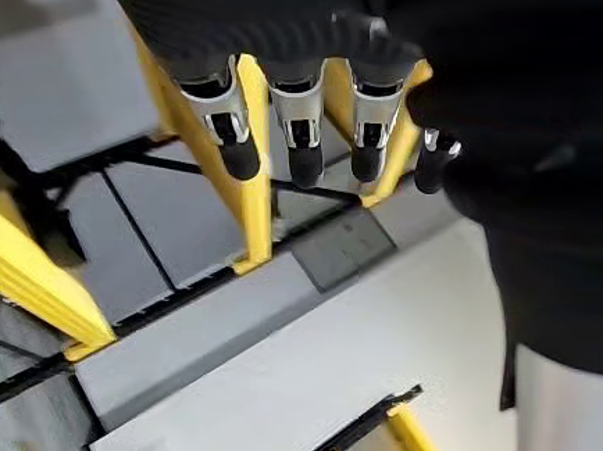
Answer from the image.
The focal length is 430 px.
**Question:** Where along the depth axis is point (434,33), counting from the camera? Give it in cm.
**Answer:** Looks like 6.2 centimetres.

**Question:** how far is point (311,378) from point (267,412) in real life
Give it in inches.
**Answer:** They're about 9.5 inches apart.

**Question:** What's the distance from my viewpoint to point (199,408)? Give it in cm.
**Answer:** I'd say 173.7 centimetres.

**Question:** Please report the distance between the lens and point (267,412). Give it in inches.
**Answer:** It's 68.7 inches away.

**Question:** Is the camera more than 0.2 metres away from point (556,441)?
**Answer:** no

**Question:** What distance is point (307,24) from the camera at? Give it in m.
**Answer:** 0.083 metres from the camera.

